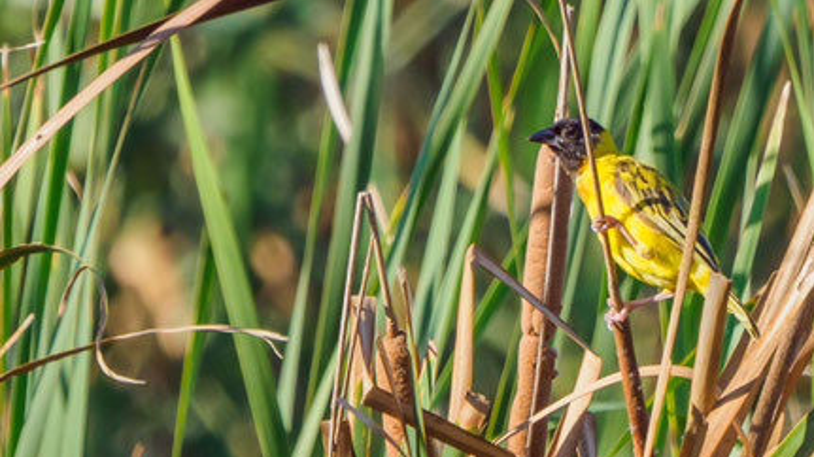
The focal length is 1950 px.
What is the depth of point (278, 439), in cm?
70.4
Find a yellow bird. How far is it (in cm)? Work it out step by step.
Position in the image: (635, 214)
Edge pixels: (558, 121), (756, 337)
Size in pixels = √((756 − 558)² + (337 − 121)²) = 293 px
Physical size ≈ 13.8 cm
Distance = focal length × physical size ÷ size in pixels = 1950 × 13.8 ÷ 293 = 91.8 cm
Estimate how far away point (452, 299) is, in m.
0.714
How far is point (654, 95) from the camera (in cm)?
73.9
